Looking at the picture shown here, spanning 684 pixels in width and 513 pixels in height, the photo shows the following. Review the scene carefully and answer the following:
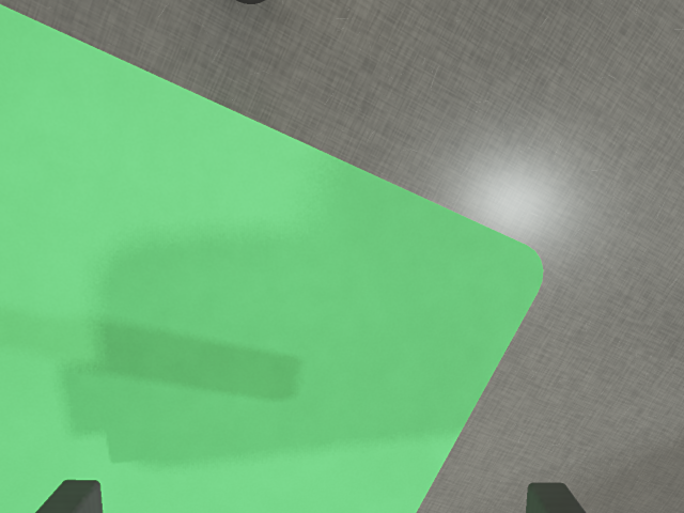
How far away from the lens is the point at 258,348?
0.142 m

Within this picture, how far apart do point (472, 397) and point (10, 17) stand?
0.548 feet

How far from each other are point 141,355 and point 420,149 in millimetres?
716

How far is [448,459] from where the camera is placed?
0.990m

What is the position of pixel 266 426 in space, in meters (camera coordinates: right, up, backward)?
(-0.024, -0.054, -0.150)

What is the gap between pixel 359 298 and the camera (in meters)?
0.144

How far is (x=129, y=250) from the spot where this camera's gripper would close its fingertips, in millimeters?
82

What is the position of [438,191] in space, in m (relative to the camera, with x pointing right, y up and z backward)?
(0.166, 0.111, -0.822)

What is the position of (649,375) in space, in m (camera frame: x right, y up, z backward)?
(0.659, -0.256, -1.034)

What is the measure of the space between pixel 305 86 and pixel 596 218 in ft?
1.937

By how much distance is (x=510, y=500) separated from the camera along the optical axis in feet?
3.468

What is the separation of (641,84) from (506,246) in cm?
88.9

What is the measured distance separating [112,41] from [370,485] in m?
0.710

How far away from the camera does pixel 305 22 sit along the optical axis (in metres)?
0.707

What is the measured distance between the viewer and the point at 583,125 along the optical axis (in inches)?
33.11

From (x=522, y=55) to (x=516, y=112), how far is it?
0.296ft

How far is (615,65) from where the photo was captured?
822 mm

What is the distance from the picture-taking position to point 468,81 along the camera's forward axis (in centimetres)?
77.9

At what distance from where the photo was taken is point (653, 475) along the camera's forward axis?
1123 mm
